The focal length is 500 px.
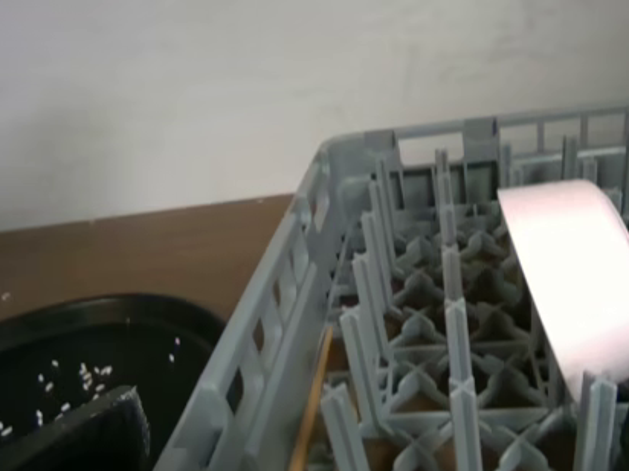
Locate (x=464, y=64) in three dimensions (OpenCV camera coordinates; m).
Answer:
(0.175, -0.199, 0.556)

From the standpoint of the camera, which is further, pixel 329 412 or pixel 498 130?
pixel 498 130

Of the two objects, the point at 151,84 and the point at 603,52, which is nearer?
the point at 603,52

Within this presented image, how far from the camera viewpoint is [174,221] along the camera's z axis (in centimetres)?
66.4

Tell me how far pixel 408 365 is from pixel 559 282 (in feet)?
0.43

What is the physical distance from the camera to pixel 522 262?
0.699 ft

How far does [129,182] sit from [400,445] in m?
0.55

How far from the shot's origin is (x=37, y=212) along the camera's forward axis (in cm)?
73.5

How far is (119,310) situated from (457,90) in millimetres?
429

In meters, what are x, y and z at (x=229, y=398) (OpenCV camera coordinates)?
(-0.040, 0.080, 0.250)

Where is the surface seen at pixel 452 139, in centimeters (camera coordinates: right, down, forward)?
(14.3, -9.9, 49.7)

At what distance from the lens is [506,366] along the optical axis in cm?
28.5

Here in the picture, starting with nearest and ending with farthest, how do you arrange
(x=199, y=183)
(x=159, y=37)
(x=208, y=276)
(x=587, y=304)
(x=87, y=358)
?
(x=587, y=304)
(x=87, y=358)
(x=208, y=276)
(x=159, y=37)
(x=199, y=183)

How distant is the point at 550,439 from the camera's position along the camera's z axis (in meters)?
0.25

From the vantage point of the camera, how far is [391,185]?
0.50 m

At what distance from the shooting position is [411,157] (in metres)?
0.50

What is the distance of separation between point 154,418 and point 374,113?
411 millimetres

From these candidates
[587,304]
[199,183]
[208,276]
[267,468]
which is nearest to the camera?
[587,304]

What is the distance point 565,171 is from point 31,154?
2.141 ft

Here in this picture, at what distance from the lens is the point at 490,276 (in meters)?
0.37

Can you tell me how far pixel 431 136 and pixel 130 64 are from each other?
0.37 metres

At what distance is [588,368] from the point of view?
0.20 m

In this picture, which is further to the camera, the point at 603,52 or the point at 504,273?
the point at 603,52
